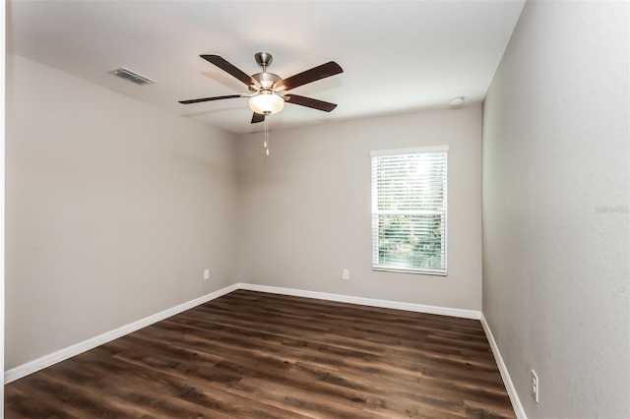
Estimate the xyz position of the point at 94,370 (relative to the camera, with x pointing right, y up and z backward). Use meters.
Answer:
(-1.88, -1.37, -2.55)

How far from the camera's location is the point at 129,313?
3.33 m

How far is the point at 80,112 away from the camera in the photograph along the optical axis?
2877mm

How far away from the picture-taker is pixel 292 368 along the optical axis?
101 inches

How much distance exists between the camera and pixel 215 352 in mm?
2867

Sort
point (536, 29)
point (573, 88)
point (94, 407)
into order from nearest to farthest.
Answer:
point (573, 88), point (536, 29), point (94, 407)

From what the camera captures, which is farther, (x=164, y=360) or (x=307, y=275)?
(x=307, y=275)

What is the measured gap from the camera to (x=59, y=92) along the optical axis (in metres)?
2.71

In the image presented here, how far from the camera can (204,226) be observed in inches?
173

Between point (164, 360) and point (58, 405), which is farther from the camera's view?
point (164, 360)

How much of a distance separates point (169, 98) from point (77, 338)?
2.62 meters

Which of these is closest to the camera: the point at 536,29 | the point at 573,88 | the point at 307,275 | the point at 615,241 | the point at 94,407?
the point at 615,241

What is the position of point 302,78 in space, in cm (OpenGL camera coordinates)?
(-9, 93, -212)

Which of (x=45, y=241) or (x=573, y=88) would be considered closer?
(x=573, y=88)

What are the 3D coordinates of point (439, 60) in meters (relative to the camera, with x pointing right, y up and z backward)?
(1.05, 1.26, -2.54)

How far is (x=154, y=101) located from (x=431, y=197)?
142 inches

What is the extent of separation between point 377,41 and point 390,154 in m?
1.96

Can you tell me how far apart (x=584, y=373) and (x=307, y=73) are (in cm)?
209

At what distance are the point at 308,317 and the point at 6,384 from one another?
8.94 feet

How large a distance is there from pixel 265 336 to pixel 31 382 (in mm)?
1911

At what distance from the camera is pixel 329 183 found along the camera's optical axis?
14.5 feet

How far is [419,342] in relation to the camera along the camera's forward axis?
9.98 feet

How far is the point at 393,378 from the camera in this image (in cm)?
241
